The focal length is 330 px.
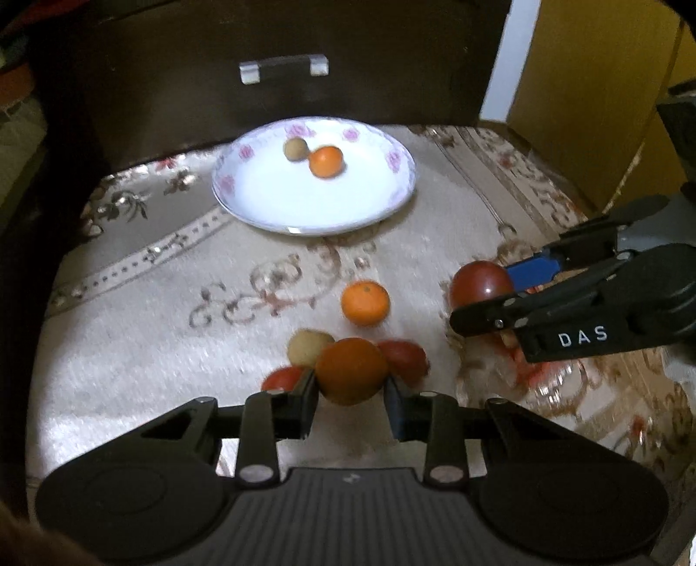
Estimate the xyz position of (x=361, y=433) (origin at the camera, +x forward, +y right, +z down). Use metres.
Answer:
(0.174, 0.006, 0.074)

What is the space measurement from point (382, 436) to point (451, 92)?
1.309ft

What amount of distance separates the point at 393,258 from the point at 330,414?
5.05 inches

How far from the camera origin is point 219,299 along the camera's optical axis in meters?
0.217

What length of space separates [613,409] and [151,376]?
13.08 inches

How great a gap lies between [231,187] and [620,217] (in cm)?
29.6

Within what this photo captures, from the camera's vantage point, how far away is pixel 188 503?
0.047 m

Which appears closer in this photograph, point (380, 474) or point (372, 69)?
point (380, 474)

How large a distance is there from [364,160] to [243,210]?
13.5cm

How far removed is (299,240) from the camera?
0.832 ft

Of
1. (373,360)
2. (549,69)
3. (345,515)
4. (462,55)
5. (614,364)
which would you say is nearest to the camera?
(345,515)

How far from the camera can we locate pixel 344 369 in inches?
5.37

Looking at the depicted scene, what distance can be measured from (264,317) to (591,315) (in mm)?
187

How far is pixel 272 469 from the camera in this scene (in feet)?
0.203

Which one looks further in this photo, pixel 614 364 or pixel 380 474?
pixel 614 364

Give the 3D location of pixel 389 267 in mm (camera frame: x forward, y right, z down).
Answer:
(243, 30, -26)

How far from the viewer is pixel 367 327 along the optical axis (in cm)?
20.7

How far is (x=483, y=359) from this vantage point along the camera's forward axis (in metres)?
0.203

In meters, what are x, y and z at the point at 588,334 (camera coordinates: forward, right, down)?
(0.099, 0.090, 0.012)

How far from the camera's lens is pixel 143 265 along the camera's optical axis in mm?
228

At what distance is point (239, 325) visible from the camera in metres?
0.207

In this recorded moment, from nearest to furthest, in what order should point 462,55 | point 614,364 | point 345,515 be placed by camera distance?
1. point 345,515
2. point 614,364
3. point 462,55
